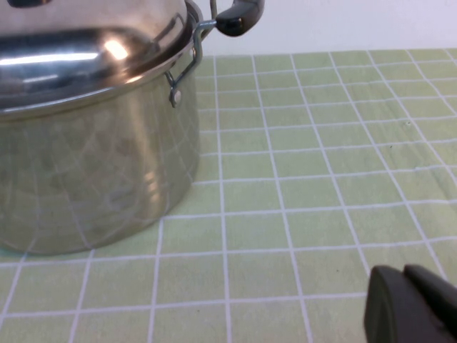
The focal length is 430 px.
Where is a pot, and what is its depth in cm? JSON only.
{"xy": [98, 119], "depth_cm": 24.5}
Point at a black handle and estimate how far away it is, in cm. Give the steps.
Position in the image: (238, 19)
Edges: (216, 18), (260, 18)
Span in pixels = 260 − 216 = 44 px
Physical span ≈ 2.6 cm
Distance from the camera = focal length × physical span ÷ span in pixels = 430 × 2.6 ÷ 44 = 25.4 cm
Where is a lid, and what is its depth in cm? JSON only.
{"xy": [66, 49], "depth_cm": 23.1}
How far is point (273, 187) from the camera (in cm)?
36.7
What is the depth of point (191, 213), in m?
0.345
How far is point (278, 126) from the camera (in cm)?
43.2
